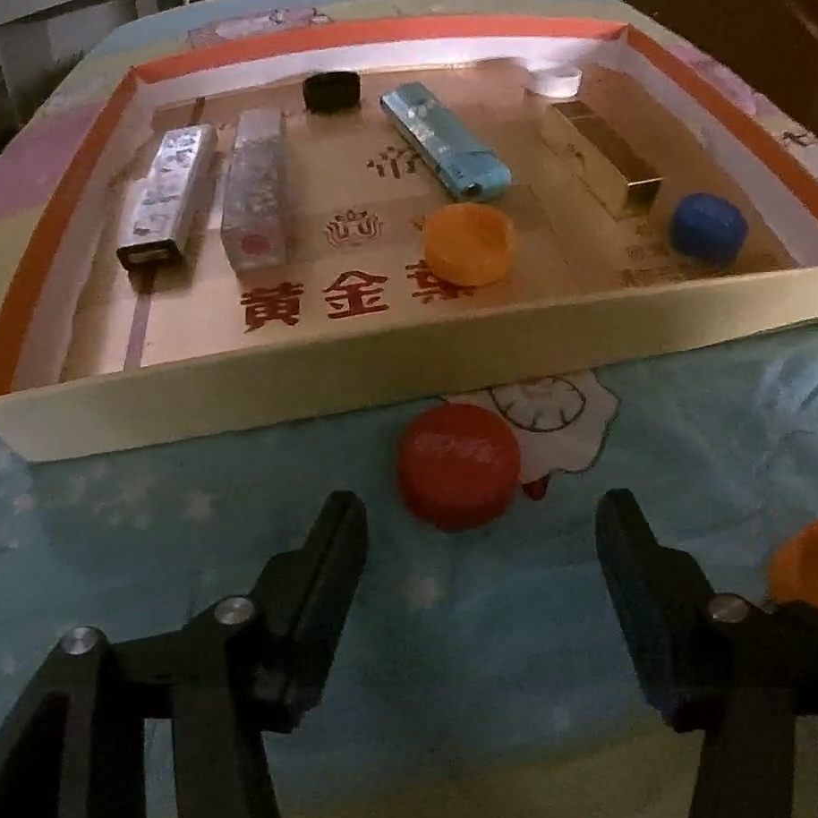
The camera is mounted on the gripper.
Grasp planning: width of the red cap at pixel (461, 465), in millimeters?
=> 30mm
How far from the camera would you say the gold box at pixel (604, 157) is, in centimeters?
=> 19.9cm
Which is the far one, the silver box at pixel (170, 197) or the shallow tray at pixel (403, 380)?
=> the silver box
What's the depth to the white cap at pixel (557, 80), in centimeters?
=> 25.9cm
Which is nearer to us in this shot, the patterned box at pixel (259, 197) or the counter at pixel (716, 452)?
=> the counter
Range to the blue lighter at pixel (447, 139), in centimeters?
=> 20.3cm
